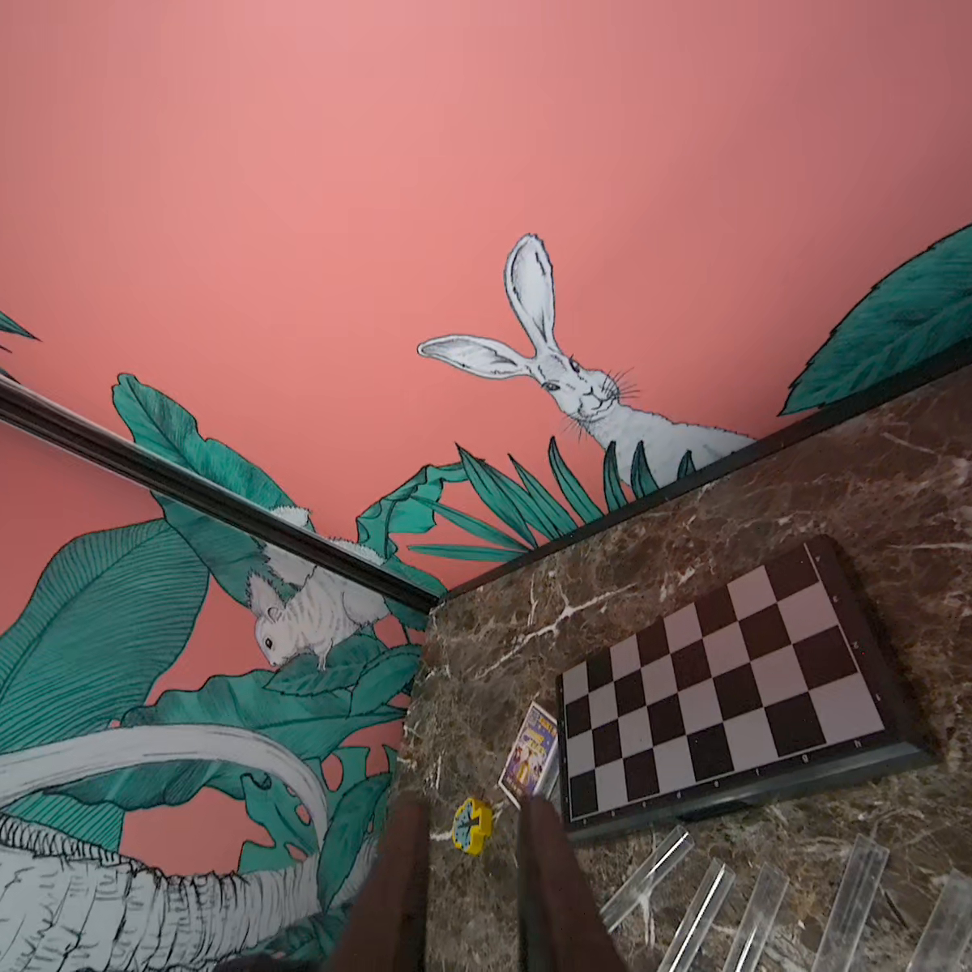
**how far the test tube at <718, 882> from gripper fingers
Roughly is fine.**
Roughly 38 centimetres.

**How far do the fingertips need to slide left or right to match up with the chessboard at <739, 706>? Roughly is fine.**
It comes to 19 centimetres to the right.

